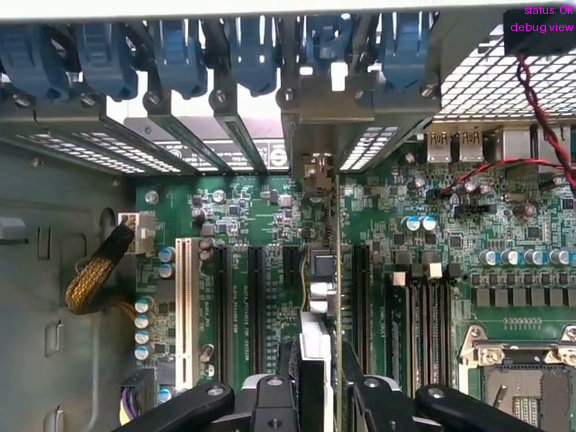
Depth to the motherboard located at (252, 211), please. 216 mm
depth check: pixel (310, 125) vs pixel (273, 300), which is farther pixel (273, 300)
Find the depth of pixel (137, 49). 102 mm
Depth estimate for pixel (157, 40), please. 92 mm
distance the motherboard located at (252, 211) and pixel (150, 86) 117 mm
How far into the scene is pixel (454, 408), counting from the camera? 92 mm
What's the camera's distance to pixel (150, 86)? 106 mm
